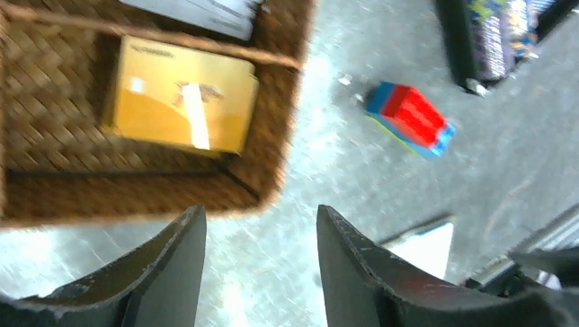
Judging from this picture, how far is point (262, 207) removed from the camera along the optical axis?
0.246 m

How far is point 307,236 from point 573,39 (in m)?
0.485

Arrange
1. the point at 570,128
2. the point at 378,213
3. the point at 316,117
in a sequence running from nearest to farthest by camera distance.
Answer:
1. the point at 316,117
2. the point at 378,213
3. the point at 570,128

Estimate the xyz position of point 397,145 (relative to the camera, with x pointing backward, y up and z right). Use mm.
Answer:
(-423, 20, 114)

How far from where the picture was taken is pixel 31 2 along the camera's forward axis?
20.8 cm

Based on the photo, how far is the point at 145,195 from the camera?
0.772 ft

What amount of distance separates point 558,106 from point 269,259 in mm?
512

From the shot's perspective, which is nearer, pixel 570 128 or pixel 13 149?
pixel 13 149

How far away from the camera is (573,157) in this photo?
2.268 ft

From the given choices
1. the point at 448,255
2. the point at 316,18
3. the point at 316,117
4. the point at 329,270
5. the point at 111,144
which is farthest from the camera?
the point at 448,255

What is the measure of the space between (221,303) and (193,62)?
0.727ft

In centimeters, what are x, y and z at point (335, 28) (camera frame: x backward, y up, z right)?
(-33.2, 11.5, 3.8)

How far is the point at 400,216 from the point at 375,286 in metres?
0.407

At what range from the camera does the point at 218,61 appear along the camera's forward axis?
0.821 feet

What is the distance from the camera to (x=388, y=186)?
17.14 inches

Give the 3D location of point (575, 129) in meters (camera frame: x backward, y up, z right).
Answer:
(-0.663, 0.055, 0.468)

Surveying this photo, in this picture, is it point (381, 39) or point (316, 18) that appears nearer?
point (316, 18)

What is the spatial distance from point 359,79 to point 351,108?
0.027 metres

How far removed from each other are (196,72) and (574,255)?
43.3cm

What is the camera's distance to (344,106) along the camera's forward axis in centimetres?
36.5

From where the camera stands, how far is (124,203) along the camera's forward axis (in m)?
0.216

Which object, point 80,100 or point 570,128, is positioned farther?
point 570,128

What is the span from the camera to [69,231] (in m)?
0.258
